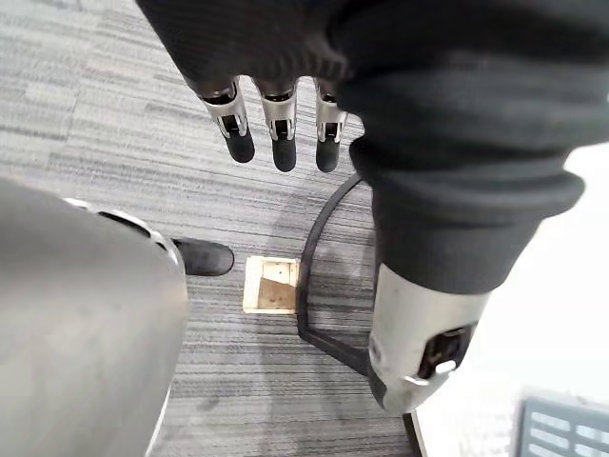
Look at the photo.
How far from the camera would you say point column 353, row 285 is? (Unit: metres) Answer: 0.687 metres
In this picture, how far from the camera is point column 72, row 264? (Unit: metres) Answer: 0.133 metres
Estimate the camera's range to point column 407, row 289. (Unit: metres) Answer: 0.075 metres
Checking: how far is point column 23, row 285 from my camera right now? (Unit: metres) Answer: 0.108 metres
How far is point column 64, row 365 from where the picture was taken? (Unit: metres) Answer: 0.113 metres
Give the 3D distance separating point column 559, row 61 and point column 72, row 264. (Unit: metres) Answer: 0.180 metres
